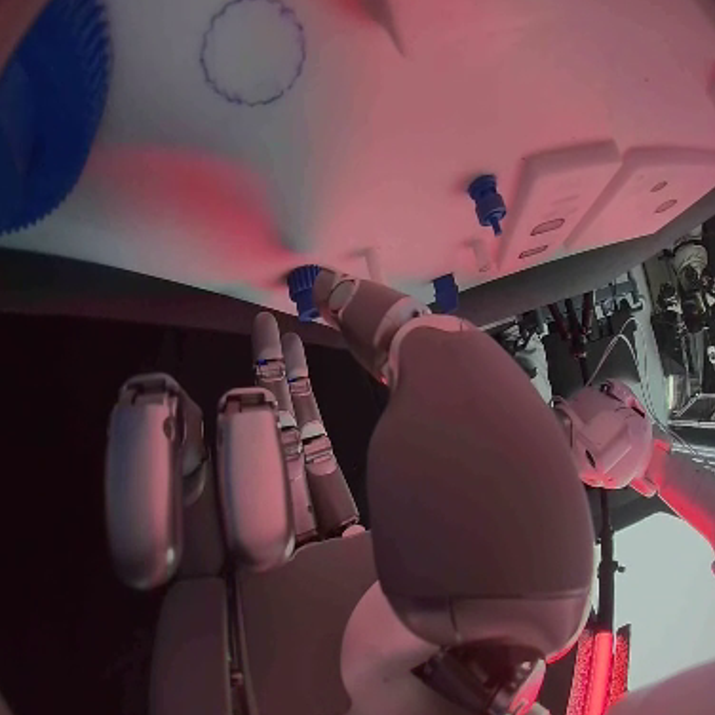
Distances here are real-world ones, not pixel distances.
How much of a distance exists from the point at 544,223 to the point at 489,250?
48 mm

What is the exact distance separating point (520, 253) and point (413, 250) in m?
0.090

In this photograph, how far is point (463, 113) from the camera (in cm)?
6.7

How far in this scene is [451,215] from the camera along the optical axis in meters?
0.126

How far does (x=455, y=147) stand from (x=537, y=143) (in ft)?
0.127

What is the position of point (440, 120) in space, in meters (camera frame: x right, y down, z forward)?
(0.026, -0.063, 0.070)

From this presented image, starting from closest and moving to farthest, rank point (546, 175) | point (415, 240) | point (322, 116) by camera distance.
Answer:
point (322, 116)
point (546, 175)
point (415, 240)

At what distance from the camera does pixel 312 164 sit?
0.078m

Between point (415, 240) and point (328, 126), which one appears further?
point (415, 240)

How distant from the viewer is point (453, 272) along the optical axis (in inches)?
8.00

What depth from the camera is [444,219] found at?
0.420ft

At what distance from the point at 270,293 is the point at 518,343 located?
5.490 feet

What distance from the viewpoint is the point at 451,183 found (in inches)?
3.99

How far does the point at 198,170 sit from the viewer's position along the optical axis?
0.207 ft

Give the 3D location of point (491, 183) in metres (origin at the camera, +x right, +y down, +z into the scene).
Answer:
(0.060, -0.065, 0.099)

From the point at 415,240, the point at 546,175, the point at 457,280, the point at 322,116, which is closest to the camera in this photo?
the point at 322,116

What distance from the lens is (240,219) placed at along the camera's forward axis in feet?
0.294

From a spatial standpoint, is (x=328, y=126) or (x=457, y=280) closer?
(x=328, y=126)

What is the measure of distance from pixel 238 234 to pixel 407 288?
147mm

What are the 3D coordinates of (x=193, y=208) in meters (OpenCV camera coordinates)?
(-0.057, -0.043, 0.075)

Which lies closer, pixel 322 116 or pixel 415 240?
pixel 322 116

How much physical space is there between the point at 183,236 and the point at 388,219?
0.091 metres

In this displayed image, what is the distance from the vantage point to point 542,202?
0.106 meters
